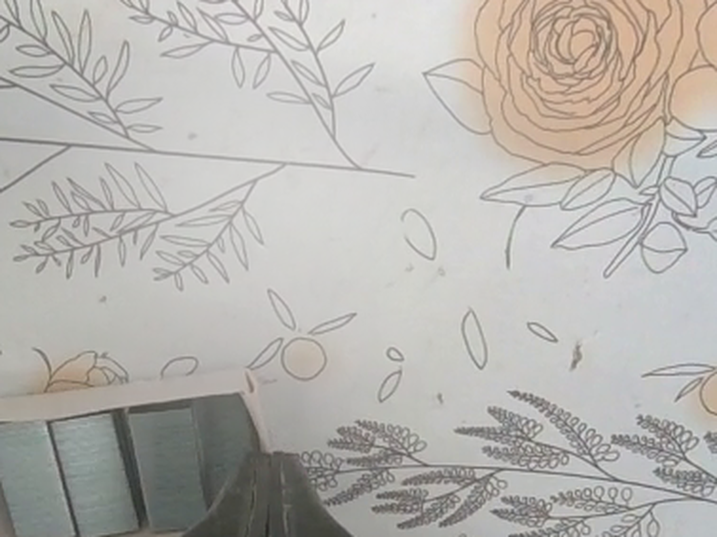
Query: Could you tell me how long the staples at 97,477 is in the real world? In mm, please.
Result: 25 millimetres.
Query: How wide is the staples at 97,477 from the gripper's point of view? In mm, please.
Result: 13 millimetres.
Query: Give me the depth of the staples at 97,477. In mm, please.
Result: 148 millimetres.
